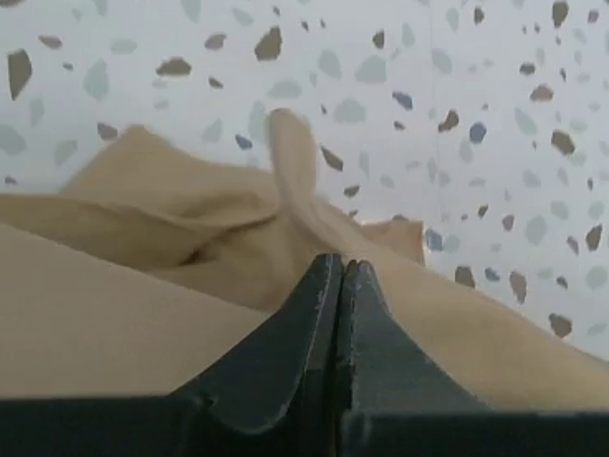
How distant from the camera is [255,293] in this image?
33.1cm

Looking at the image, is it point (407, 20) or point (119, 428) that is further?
point (407, 20)

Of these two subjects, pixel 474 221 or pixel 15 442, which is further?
pixel 474 221

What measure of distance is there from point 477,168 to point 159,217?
0.208 m

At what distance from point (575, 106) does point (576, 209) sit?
77mm

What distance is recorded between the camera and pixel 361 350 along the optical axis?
3.66 inches

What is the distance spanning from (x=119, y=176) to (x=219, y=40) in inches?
3.98

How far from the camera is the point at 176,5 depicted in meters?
0.373

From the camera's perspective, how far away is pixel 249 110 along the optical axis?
37.7 centimetres

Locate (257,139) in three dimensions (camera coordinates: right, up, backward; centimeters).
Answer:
(-2.7, 5.2, -37.6)

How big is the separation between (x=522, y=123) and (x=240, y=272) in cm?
22.6

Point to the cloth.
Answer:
(38, 293)

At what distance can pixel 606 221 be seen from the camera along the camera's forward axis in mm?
441

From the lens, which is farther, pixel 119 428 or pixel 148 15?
pixel 148 15

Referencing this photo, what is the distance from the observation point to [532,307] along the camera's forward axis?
0.415 m

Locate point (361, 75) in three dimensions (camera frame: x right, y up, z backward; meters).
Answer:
(0.036, 0.097, -0.401)

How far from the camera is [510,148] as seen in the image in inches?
16.76

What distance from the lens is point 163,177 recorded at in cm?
34.3
